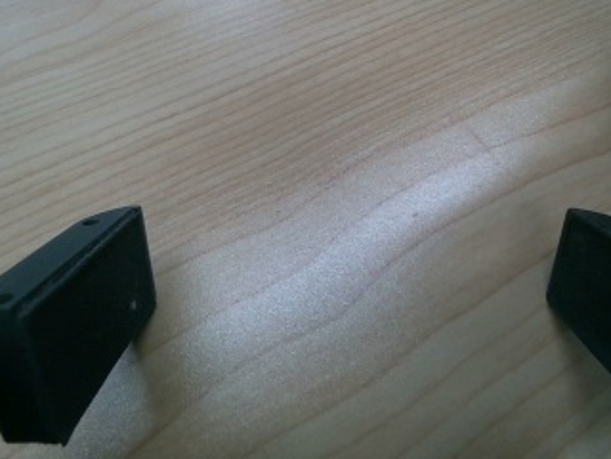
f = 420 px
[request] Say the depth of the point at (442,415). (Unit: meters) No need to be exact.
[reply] 0.10 meters
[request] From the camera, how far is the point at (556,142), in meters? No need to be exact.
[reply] 0.13 meters
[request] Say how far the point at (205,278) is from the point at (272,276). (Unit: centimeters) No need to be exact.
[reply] 2 centimeters
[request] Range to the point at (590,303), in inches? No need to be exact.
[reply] 3 inches
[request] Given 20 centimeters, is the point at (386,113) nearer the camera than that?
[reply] yes
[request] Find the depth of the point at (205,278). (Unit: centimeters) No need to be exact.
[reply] 12 centimeters
